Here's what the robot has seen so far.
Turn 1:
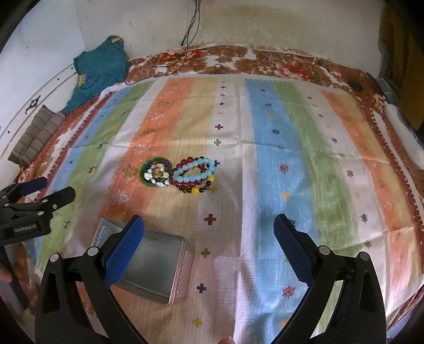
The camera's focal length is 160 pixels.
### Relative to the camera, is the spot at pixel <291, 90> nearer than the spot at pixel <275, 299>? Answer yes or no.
no

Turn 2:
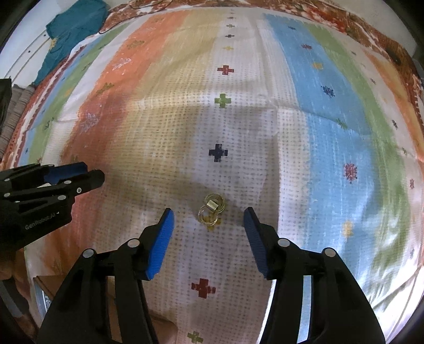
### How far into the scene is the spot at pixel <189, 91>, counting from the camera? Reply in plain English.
From where the picture was taken, the spot at pixel <189, 91> is about 0.164 meters away.

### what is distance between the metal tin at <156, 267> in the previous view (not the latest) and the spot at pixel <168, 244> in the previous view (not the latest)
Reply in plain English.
The estimated distance from the spot at pixel <168, 244> in the previous view (not the latest) to the metal tin at <156, 267> in the previous view (not the latest) is 0.045 meters.

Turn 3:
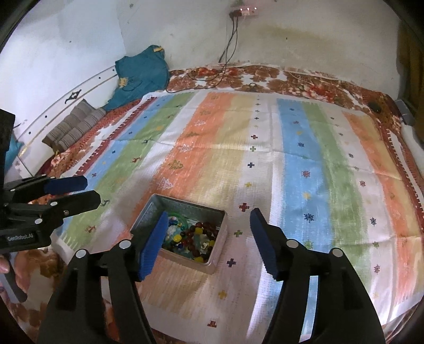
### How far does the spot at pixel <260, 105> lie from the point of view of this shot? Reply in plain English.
Relative to the camera, the spot at pixel <260, 105> sits at a depth of 0.593 meters.

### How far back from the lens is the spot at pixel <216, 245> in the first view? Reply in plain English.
Measured from the camera, the spot at pixel <216, 245> in the first view is 0.235 meters away.

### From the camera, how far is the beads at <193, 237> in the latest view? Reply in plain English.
The distance from the camera to the beads at <193, 237> in the latest view is 0.272 meters.

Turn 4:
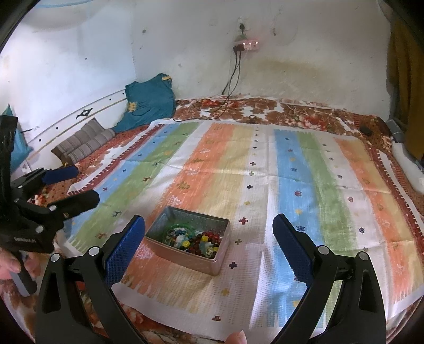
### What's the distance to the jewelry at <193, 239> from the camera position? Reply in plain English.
Along the camera's viewing axis, the jewelry at <193, 239> is 0.312 meters out.

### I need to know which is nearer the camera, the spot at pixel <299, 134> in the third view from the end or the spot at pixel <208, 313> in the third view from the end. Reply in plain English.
For the spot at pixel <299, 134> in the third view from the end versus the spot at pixel <208, 313> in the third view from the end, closer to the camera is the spot at pixel <208, 313> in the third view from the end.

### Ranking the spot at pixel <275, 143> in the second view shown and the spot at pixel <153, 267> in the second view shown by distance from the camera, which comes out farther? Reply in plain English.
Comparing the spot at pixel <275, 143> in the second view shown with the spot at pixel <153, 267> in the second view shown, the object at greater depth is the spot at pixel <275, 143> in the second view shown.

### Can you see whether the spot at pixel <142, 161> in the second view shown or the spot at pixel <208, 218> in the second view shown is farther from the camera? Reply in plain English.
Of the spot at pixel <142, 161> in the second view shown and the spot at pixel <208, 218> in the second view shown, the one sitting further away is the spot at pixel <142, 161> in the second view shown.

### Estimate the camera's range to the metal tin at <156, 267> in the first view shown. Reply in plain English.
The estimated depth of the metal tin at <156, 267> in the first view shown from the camera is 0.217 meters.

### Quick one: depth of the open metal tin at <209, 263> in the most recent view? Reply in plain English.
The open metal tin at <209, 263> in the most recent view has a depth from the camera of 0.232 meters.

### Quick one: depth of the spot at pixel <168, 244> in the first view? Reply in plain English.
The z-distance from the camera to the spot at pixel <168, 244> in the first view is 0.235 meters.

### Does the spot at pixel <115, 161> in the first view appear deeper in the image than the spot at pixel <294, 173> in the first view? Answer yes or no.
yes

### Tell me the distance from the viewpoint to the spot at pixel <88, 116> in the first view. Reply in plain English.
In camera coordinates, the spot at pixel <88, 116> in the first view has a depth of 0.540 meters.

